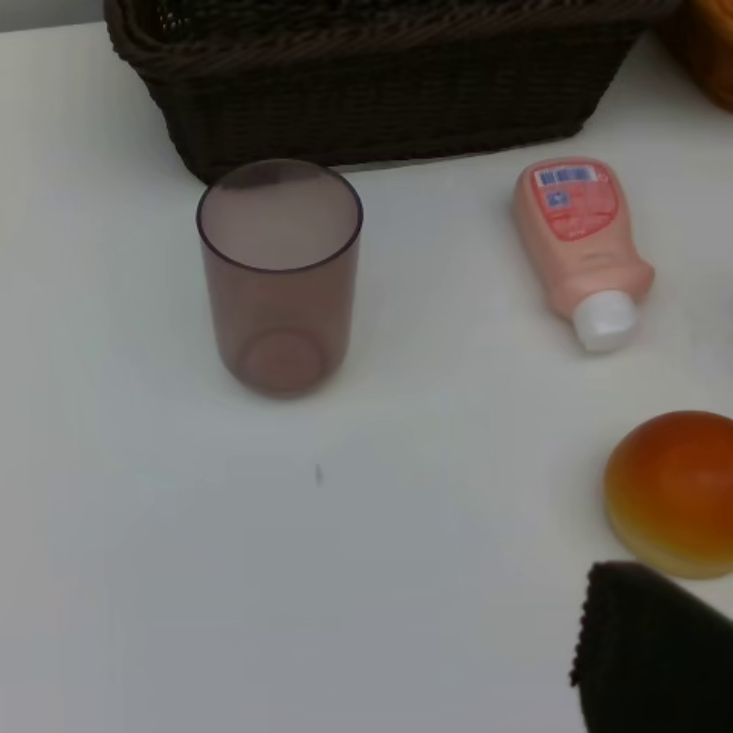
### After a quarter turn clockwise of the image, which of the mauve cup or the peach-like fruit located at 674,490 lies closer to the right edge?
A) the mauve cup B) the peach-like fruit
A

### Would pulling the peach-like fruit located at 674,490 toward the mauve cup mean dragging it to the right in the image?
A) yes B) no
B

### Suppose a tracker confused the two and placed the mauve cup at the pink tube's location. In the image, is its error toward the left or right?
A) left B) right
B

### From the camera's view, which way would the peach-like fruit located at 674,490 have to be slid to move it toward the gripper, right or left?
A) right B) left
B

### If the image were rotated 180 degrees, which side would the pink tube be on, right or left?
A) left B) right
A

